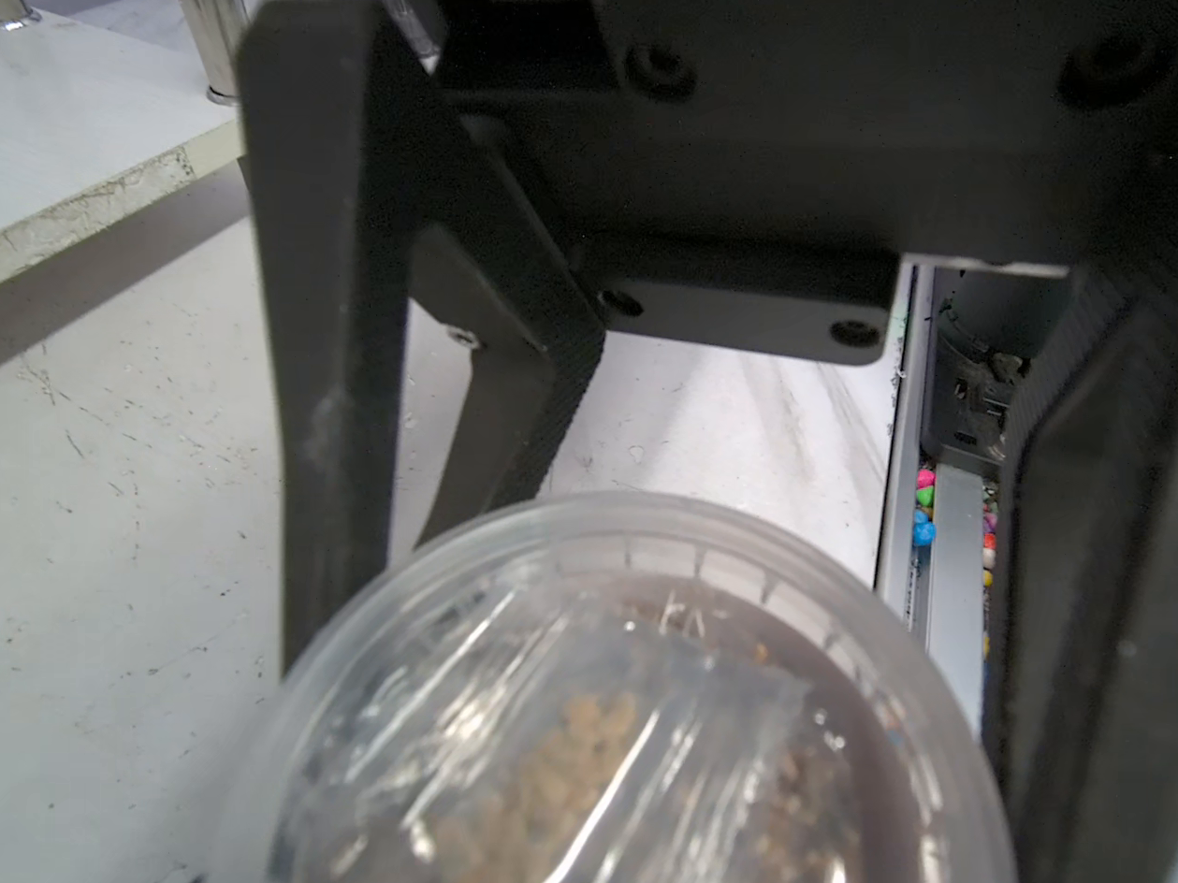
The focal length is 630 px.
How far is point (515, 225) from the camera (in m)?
0.088
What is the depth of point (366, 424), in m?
0.067
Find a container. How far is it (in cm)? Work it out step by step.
Position in the image: (616, 793)
Edge pixels: (242, 765), (986, 765)
Span in the image = 986 − 242 = 744 px
Physical span ≈ 6.6 cm
Depth = focal length × physical span / span in the image = 630 × 6.6 / 744 = 5.6 cm
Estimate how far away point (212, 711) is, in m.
0.199
